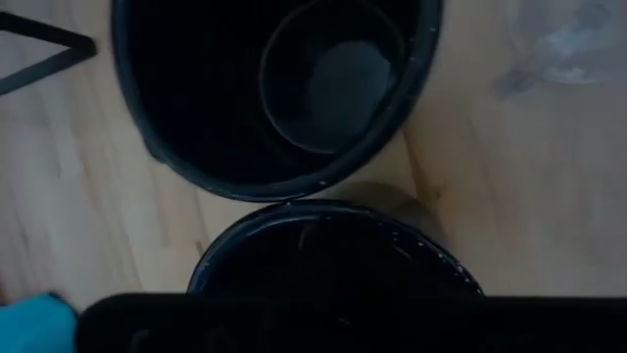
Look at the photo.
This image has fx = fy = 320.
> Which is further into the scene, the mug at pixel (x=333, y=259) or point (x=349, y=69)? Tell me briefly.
Point (x=349, y=69).
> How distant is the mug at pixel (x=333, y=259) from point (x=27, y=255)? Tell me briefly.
31.8 cm
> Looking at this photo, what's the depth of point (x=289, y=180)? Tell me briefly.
Close to 9.0 cm.
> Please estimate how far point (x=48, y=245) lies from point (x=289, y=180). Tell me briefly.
I'd say 27.6 cm.
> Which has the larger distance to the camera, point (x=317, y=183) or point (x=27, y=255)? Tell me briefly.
Looks like point (x=27, y=255).
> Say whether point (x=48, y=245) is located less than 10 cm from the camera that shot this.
no
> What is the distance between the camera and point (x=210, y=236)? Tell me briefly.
It's 20.7 cm away.
